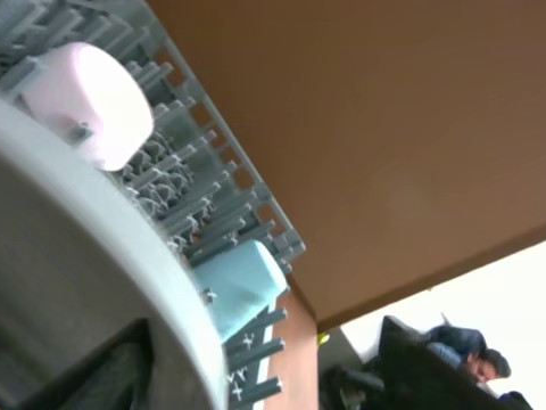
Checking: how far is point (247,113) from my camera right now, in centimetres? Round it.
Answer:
68 cm.
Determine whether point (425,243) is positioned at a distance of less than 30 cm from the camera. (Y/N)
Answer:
N.
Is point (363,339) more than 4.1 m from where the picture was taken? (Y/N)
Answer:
N.
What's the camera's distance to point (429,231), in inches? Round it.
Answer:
29 in.
